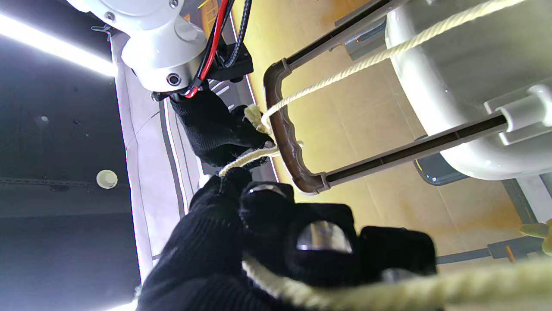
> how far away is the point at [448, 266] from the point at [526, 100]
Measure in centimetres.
34.0 centimetres.
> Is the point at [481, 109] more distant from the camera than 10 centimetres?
Yep.
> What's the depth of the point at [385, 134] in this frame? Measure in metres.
0.411 metres.
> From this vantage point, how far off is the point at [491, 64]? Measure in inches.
6.3 inches.
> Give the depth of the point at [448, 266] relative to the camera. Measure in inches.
15.0 inches.
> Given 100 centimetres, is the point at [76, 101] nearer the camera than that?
Nope.
